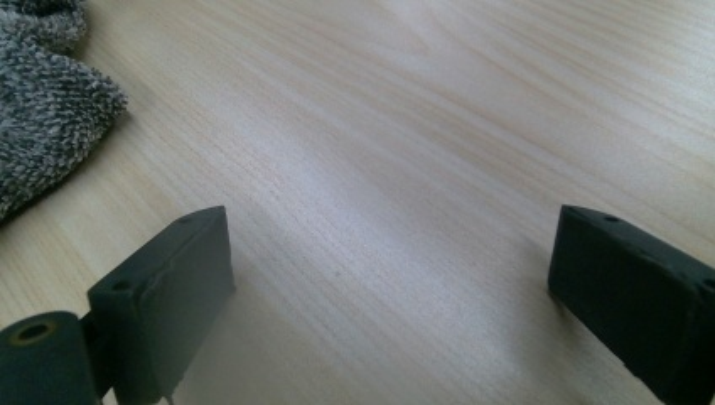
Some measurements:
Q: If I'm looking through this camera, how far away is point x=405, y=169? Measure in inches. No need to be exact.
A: 5in
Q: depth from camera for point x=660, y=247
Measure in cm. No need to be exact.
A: 7cm
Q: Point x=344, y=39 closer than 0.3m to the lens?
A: yep
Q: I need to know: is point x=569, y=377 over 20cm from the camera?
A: nope
